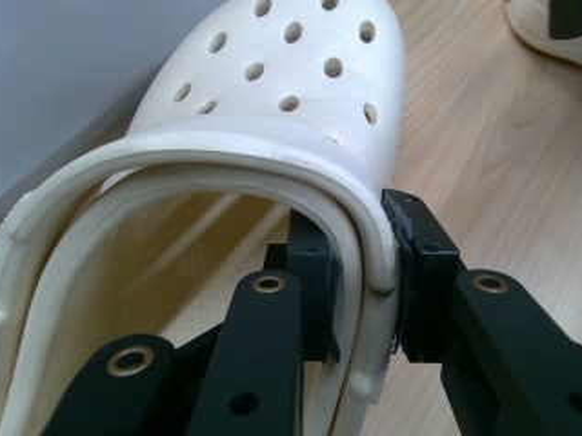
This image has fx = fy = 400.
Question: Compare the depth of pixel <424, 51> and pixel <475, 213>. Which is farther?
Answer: pixel <424, 51>

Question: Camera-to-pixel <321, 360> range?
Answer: 8.0 cm

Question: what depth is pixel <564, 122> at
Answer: 25.4 cm

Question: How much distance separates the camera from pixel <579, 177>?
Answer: 24.0 cm

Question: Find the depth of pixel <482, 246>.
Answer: 21.1 cm

